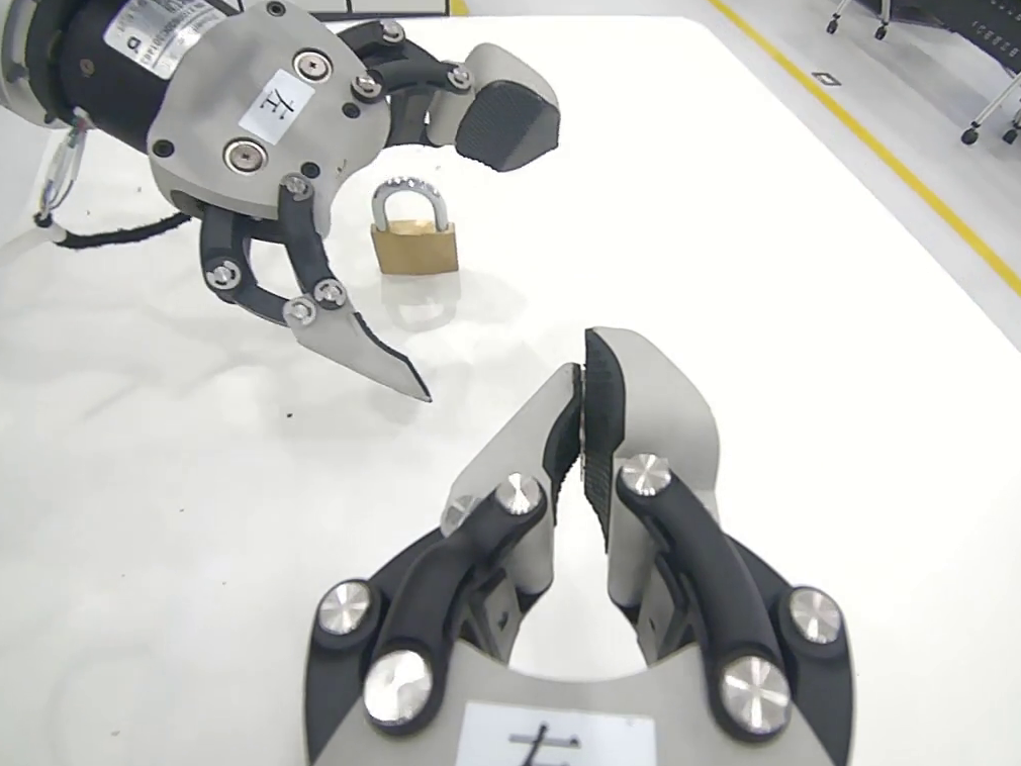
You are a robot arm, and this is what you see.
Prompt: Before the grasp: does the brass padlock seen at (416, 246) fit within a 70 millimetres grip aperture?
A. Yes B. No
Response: A. Yes

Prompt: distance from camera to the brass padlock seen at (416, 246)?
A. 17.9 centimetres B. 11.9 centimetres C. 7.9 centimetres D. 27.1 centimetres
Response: D. 27.1 centimetres

